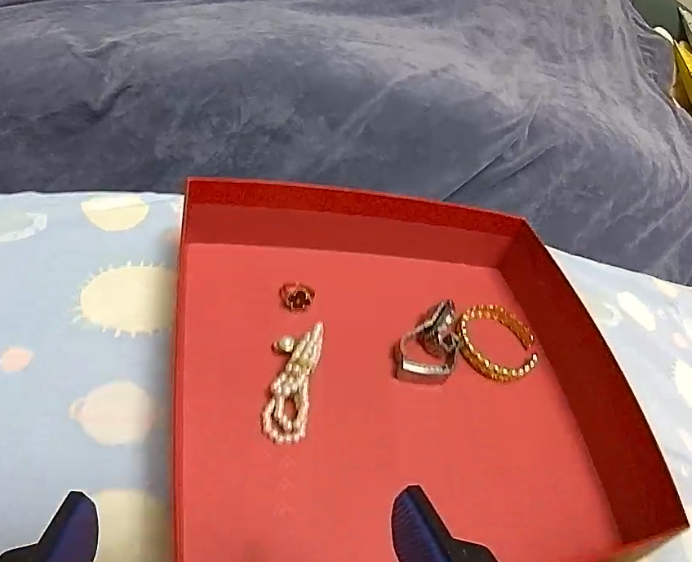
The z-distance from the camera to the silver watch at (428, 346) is 295 mm.
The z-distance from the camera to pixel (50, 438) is 192 mm.
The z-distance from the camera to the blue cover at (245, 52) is 712 mm.
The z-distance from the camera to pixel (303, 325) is 286 mm.
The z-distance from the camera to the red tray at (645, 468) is 227 mm.
